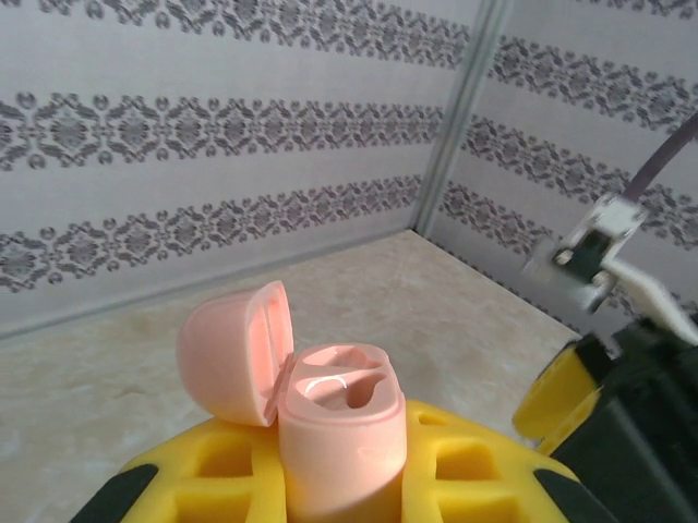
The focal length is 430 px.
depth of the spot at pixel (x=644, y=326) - 0.219 meters
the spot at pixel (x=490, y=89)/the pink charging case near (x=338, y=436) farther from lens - the spot at pixel (x=490, y=89)
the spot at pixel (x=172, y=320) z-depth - 0.507 meters
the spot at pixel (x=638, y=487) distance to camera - 0.165 meters
